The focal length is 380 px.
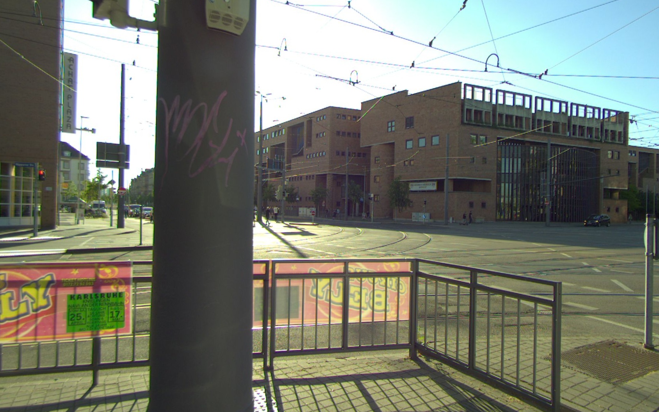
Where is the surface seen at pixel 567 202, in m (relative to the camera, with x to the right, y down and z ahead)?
(38.30, -0.58, 62.37)

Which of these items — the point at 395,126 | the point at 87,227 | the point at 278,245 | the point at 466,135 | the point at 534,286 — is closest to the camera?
the point at 534,286

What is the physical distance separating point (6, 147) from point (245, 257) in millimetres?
20199

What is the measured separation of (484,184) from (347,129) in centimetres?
2929

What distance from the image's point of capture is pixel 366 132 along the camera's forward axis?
235ft

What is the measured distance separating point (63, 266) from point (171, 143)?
9248 millimetres

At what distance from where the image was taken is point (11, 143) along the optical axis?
22.1 metres

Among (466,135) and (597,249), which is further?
(466,135)

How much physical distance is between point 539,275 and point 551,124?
232ft

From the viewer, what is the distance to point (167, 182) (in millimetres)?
1647

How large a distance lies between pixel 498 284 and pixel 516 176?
5895cm

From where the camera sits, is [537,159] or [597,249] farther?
[537,159]

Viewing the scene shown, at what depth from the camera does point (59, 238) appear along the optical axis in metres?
16.5

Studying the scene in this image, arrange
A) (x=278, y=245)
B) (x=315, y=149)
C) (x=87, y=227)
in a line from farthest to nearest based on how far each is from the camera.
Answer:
(x=315, y=149)
(x=87, y=227)
(x=278, y=245)

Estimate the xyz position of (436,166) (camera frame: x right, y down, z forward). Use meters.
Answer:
(16.56, -5.85, 59.77)

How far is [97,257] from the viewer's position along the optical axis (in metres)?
10.5

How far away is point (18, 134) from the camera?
22.3 m

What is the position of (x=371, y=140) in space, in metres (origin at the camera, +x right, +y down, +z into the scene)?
(7.62, -11.60, 70.52)

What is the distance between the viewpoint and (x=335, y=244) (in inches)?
602

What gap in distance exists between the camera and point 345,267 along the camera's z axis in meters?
9.78

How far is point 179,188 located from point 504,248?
15.8m

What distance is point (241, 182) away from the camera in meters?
1.89

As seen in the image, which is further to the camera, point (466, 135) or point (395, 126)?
point (395, 126)
